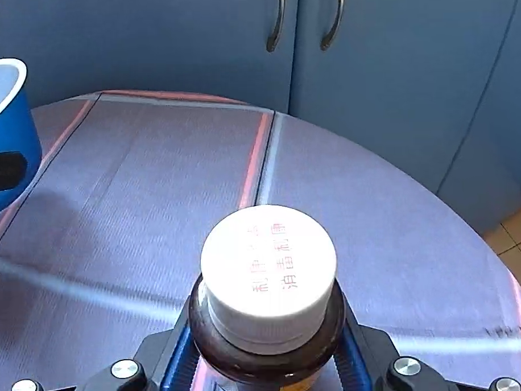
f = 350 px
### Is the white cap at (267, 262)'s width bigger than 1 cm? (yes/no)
Yes

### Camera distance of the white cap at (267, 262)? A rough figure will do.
~7 cm

